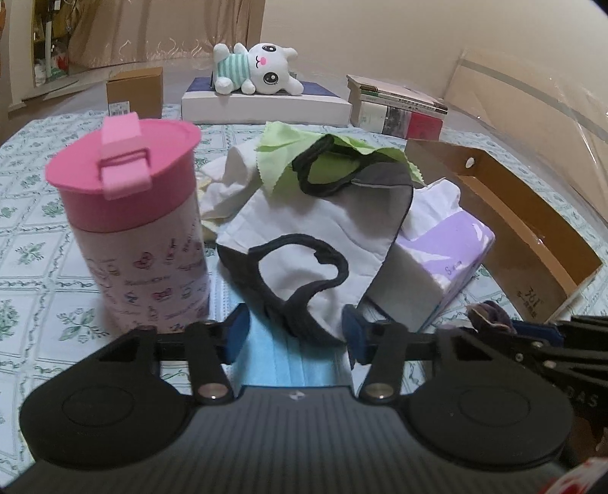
I want to know how far the blue surgical mask located at (289,365) is from the camera.
Options: 174 mm | 36 mm | 79 mm | 381 mm
174 mm
How far does the camera sit from the green cloth located at (289,144)?
Options: 110 mm | 217 mm
217 mm
What's the range from the camera to the pink-lidded cup located at (133,228)?
Options: 169 mm | 119 mm | 59 mm | 83 mm
119 mm
800 mm: is the white plush bunny located at (262,72) farther than that from the camera?
Options: No | Yes
No
Find the distance between the point at (417,151) and the camera.
Options: 390 mm | 252 mm
390 mm
I need to know: is the point at (226,109) nearer the camera than the point at (428,124) is?
Options: Yes | No
Yes
